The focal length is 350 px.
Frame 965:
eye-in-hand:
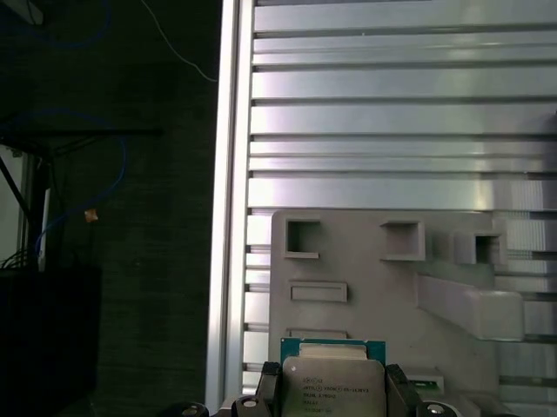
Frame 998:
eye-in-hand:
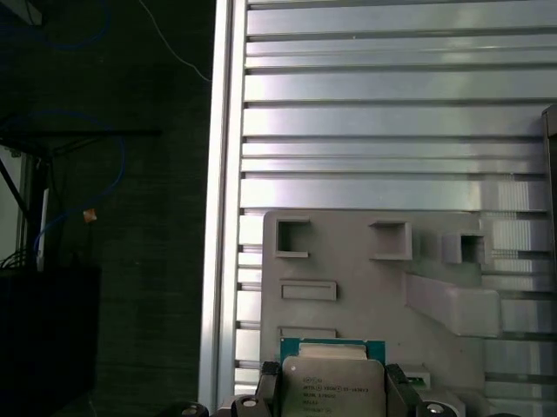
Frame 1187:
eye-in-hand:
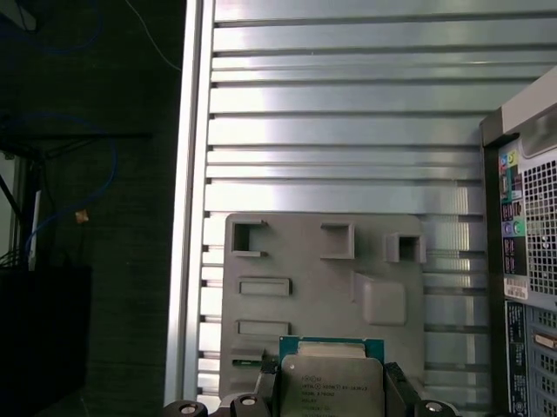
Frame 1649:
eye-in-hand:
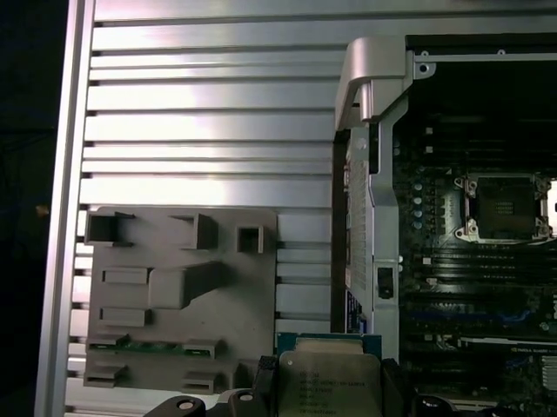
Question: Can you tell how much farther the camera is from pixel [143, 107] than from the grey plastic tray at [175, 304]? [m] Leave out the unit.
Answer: 0.173

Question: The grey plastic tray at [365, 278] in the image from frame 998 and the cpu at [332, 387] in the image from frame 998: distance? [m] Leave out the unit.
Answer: 0.227

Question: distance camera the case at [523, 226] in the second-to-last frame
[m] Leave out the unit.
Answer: 0.322

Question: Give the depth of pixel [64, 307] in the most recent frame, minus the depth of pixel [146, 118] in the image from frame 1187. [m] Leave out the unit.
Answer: -0.907

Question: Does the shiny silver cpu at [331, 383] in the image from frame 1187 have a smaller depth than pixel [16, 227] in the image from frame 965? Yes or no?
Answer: Yes

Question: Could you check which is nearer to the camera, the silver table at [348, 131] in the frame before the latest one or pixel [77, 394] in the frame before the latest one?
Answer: silver table at [348, 131] in the frame before the latest one

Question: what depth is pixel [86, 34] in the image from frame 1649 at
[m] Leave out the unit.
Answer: 0.440

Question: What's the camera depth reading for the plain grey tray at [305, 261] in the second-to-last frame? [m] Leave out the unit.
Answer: 0.381

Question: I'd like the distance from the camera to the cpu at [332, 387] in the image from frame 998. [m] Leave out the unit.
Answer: 0.130

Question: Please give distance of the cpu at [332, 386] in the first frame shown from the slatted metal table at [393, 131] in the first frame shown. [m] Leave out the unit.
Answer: 0.293

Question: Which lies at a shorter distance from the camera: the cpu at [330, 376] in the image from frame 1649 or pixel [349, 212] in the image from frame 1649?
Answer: cpu at [330, 376] in the image from frame 1649

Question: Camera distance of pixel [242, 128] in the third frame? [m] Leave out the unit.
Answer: 0.411

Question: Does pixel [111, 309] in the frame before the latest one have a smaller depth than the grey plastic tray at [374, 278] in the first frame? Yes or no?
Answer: No

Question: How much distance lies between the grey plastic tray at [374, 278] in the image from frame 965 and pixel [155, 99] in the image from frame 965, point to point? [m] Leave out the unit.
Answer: 1.203

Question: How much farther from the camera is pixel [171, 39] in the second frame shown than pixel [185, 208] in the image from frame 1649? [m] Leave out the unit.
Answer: 0.903

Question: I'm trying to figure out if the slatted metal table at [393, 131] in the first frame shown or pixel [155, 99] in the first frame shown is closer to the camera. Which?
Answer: slatted metal table at [393, 131] in the first frame shown

